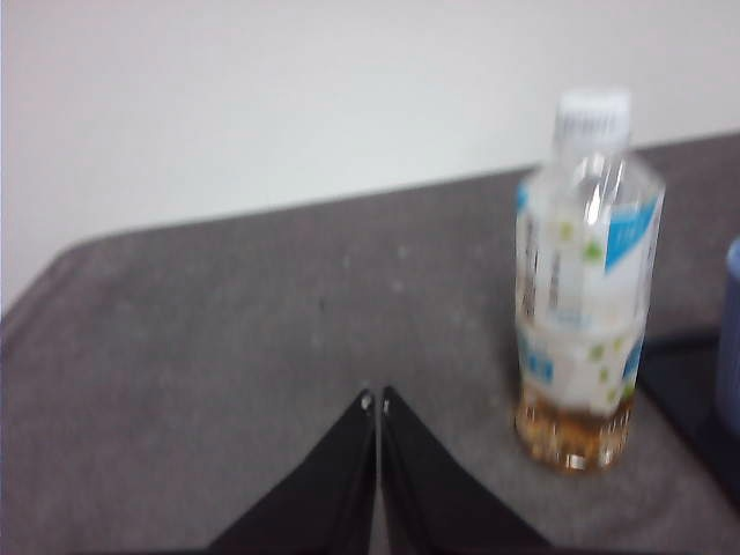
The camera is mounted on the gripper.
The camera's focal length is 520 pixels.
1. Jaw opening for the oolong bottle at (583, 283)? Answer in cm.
about 6.1cm
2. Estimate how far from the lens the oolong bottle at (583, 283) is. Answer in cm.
about 22.9cm
